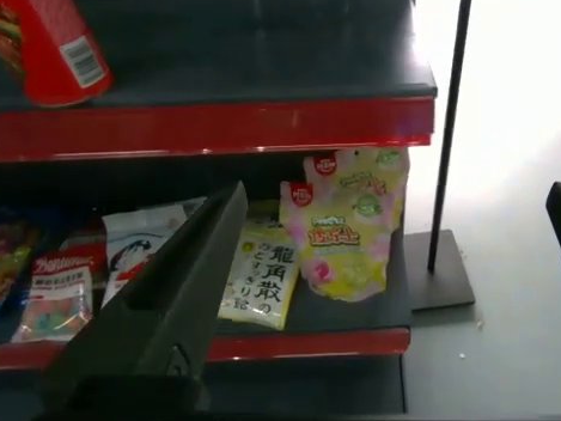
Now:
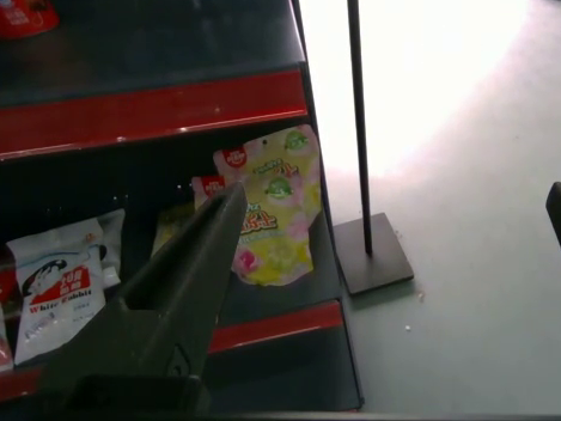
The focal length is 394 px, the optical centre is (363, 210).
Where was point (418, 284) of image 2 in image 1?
[478, 310]
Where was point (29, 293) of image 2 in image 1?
[115, 269]
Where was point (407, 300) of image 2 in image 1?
[465, 326]
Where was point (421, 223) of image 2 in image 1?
[489, 246]
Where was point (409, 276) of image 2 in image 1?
[470, 301]
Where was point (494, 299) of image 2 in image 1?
[560, 342]
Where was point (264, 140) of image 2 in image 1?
[356, 151]
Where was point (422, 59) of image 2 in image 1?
[509, 72]
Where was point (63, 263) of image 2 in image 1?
[148, 245]
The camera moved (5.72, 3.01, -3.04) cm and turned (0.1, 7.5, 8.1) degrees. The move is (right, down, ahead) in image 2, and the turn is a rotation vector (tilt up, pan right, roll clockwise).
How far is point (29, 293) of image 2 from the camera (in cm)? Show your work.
Match in image 1: (115, 269)
Lens distortion: small
With the camera's turn undone = (115, 269) rotated by (-0.1, -7.5, -8.1) degrees = (49, 317)
Parallax in y = 317 - 293 = 24 px
Pixels from centre = 317 - 210 = 107 px
Depth = (focal length * move down - pixels from centre * move ahead) / parallax = (394 * 3.01 - 107 * (-3.04)) / 24 = (1185.94 - (-325.28)) / 24 = 1511.22 / 24 = 63.0 cm
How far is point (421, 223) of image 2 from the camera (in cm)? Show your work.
Match in image 1: (489, 246)
Lens distortion: small
With the camera's turn undone = (489, 246) rotated by (-0.1, -7.5, -8.1) degrees = (438, 232)
Parallax in x = 438 - 421 = 17 px
Pixels from centre = 438 - 363 = 75 px
Depth = (focal length * move right - pixels from centre * move ahead) / parallax = (394 * 5.72 - 75 * (-3.04)) / 17 = (2253.68 - (-228)) / 17 = 2481.68 / 17 = 146.0 cm
